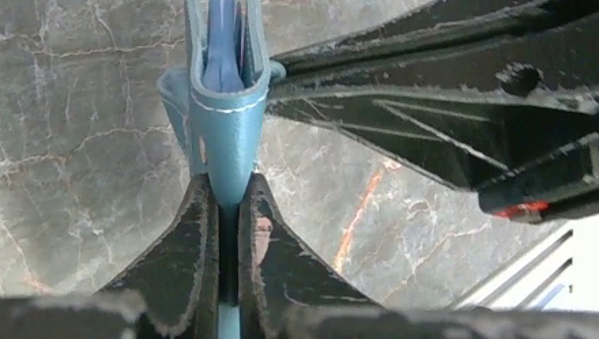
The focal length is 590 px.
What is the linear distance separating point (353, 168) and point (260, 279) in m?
0.243

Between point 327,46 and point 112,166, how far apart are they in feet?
0.296

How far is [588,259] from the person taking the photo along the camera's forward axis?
629 mm

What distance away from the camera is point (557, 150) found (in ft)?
0.555

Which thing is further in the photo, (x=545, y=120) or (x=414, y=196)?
(x=414, y=196)

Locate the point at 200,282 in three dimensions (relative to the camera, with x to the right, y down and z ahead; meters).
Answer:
(-0.014, 0.016, 0.084)

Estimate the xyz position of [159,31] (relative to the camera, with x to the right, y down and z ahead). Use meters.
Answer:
(-0.054, -0.053, 0.218)

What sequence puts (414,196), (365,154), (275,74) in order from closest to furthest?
(275,74) → (365,154) → (414,196)

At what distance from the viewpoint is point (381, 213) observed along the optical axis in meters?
0.352

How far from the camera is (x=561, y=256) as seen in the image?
60.9 cm

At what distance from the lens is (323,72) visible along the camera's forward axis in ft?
0.587

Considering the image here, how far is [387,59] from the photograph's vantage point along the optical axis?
171 millimetres

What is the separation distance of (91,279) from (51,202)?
0.034 m

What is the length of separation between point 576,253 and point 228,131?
60.9 centimetres

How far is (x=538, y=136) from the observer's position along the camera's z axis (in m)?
0.175

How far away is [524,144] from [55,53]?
0.151 metres

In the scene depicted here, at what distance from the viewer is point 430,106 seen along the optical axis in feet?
0.593

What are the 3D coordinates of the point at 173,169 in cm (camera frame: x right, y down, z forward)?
(-5.0, 0.0, 23.1)

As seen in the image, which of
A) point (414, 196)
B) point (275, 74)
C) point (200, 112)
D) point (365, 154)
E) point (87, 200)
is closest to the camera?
point (200, 112)

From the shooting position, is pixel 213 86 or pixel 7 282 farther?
pixel 7 282

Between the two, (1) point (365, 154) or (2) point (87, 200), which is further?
(1) point (365, 154)

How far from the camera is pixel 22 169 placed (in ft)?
0.604

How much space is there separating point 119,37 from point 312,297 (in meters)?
0.156
